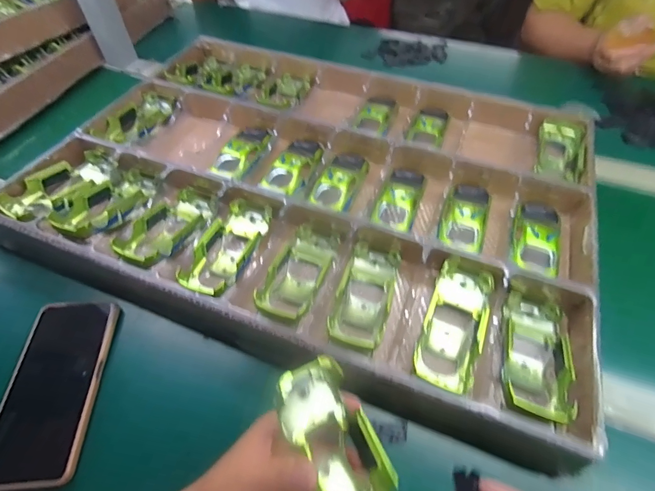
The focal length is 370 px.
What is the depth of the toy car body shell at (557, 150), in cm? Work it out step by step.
Endpoints: (560, 118), (560, 178)
Physical size ≈ 8.4 cm
Size in pixels = 178 − 118 = 60 px
Distance = focal length × physical size / size in pixels = 370 × 8.4 / 60 = 51.8 cm
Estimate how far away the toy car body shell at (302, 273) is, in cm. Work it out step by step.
Endpoints: (329, 234), (277, 318)
Physical size ≈ 10.5 cm
Size in pixels = √((329 − 277)² + (318 − 234)²) = 99 px
Distance = focal length × physical size / size in pixels = 370 × 10.5 / 99 = 39.2 cm
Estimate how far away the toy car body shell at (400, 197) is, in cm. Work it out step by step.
Endpoints: (409, 170), (390, 228)
Physical size ≈ 7.5 cm
Size in pixels = √((409 − 390)² + (228 − 170)²) = 61 px
Distance = focal length × physical size / size in pixels = 370 × 7.5 / 61 = 45.5 cm
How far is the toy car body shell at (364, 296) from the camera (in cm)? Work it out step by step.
Endpoints: (392, 247), (361, 349)
Physical size ≈ 10.9 cm
Size in pixels = √((392 − 361)² + (349 − 247)²) = 107 px
Distance = focal length × physical size / size in pixels = 370 × 10.9 / 107 = 37.7 cm
